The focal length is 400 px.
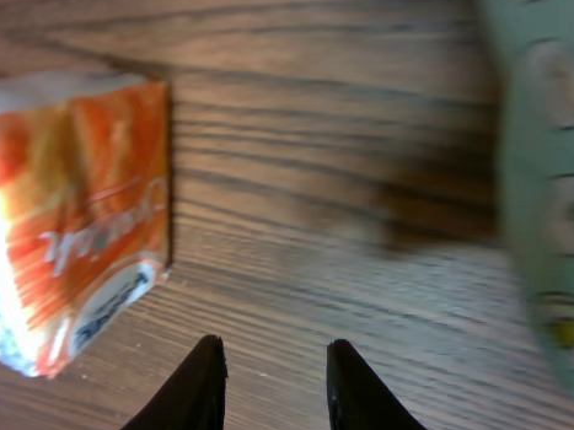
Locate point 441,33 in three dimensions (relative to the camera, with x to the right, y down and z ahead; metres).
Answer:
(0.033, -0.038, 0.083)

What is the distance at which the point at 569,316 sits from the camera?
0.321 feet

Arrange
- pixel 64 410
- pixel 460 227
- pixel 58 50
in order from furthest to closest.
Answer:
pixel 64 410 > pixel 58 50 > pixel 460 227

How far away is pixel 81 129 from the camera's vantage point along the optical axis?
8.9 cm

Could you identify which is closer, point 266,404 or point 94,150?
point 94,150

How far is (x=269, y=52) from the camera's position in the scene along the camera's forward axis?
0.099 m

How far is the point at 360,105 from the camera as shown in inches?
3.77

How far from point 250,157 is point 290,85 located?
0.024 metres

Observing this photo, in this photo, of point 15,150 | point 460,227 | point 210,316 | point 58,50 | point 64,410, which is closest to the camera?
point 15,150

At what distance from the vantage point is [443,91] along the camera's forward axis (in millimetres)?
88

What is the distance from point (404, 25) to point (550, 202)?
5.1 centimetres

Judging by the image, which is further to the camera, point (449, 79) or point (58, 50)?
point (58, 50)

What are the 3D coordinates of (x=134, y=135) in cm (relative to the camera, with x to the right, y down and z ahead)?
(-4.0, -2.1, 10.4)

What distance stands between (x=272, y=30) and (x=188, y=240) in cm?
7.3

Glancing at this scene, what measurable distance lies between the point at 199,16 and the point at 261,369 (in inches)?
4.67

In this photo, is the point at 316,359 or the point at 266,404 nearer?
the point at 316,359

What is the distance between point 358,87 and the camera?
0.309 ft

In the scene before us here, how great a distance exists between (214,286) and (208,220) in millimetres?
26

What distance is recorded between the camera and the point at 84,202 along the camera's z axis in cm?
9.5

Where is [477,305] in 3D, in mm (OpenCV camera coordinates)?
(51, 24, 106)

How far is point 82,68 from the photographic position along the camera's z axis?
0.122 metres

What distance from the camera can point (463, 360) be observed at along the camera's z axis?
11.4 cm

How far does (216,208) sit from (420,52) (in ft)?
0.237
